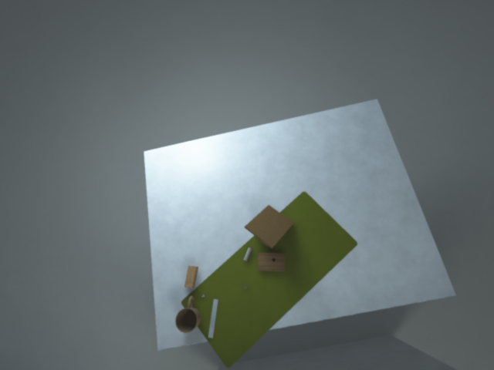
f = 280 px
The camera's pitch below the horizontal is 70°.
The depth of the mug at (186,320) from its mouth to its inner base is 6.9cm.
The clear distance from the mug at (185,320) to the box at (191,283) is 2.8cm.
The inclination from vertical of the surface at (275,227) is 50°.
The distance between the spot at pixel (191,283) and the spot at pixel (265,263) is 28.6cm.
